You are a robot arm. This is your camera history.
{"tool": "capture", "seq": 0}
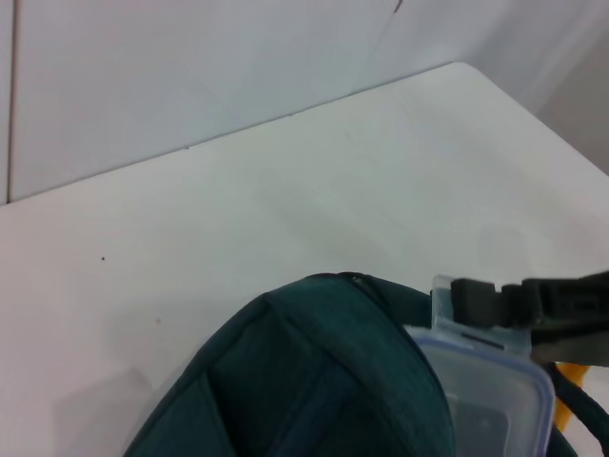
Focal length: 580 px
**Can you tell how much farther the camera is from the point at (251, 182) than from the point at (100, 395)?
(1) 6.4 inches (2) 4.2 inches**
1

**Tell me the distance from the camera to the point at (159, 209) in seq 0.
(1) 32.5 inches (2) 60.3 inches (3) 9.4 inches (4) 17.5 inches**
4

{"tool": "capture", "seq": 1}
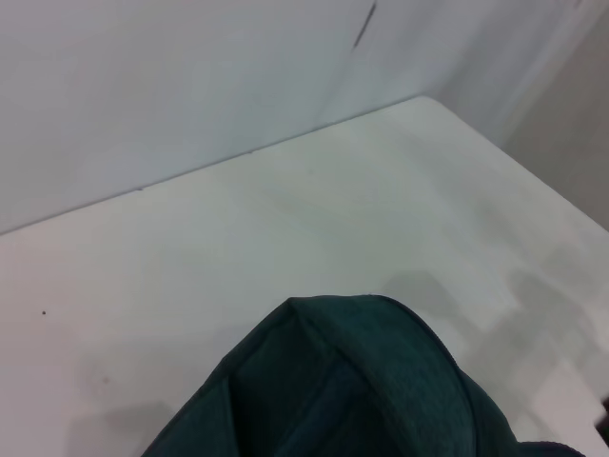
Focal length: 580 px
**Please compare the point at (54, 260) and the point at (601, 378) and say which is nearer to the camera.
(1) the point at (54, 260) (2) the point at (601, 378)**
1

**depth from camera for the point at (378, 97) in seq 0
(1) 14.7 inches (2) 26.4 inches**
2

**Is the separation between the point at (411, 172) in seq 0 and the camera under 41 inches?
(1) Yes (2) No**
1

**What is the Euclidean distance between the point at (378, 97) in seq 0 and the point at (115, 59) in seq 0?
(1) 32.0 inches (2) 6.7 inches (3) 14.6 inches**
3

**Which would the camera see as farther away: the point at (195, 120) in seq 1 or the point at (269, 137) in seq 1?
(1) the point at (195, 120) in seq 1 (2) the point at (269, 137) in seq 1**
2

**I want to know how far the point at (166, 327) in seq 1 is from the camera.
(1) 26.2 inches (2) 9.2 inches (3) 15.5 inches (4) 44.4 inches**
3

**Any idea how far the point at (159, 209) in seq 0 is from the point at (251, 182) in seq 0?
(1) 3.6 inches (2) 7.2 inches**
1

